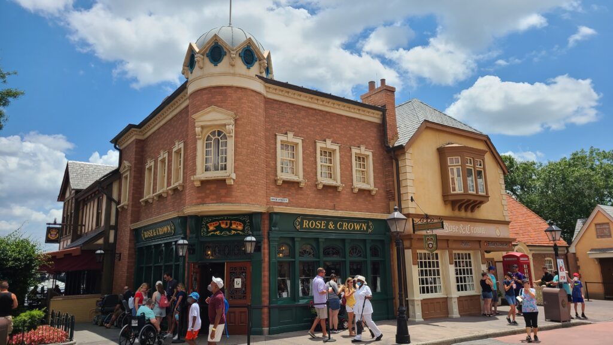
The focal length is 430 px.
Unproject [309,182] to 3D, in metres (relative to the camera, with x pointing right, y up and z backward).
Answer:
(0.10, -0.39, -15.89)

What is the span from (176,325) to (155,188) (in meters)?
6.54

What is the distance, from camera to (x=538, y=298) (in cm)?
2097

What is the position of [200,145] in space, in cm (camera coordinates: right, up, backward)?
(-362, 91, -1470)

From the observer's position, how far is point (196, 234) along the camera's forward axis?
48.1ft

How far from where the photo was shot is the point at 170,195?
16.9 m

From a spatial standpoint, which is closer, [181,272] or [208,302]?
[208,302]

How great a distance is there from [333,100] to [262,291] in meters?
7.83

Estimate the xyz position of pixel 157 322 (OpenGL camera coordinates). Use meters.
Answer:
(-4.18, -4.20, -12.07)

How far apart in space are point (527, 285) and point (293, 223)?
7473 millimetres

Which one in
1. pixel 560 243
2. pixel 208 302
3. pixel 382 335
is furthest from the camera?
pixel 560 243

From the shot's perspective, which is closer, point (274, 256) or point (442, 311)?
point (274, 256)

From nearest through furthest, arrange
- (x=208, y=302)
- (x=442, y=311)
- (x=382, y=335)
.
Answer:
1. (x=208, y=302)
2. (x=382, y=335)
3. (x=442, y=311)

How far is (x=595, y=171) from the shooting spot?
43.0 m

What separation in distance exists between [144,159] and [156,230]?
448 centimetres

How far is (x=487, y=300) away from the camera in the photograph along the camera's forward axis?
1762 cm

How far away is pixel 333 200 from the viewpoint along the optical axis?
1630 cm

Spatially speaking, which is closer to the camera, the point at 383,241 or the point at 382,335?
the point at 382,335

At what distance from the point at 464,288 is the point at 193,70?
560 inches

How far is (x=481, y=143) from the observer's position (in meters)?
20.9

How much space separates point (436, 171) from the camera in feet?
61.4

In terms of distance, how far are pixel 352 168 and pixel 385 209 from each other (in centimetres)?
231

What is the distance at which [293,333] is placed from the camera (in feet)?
45.4
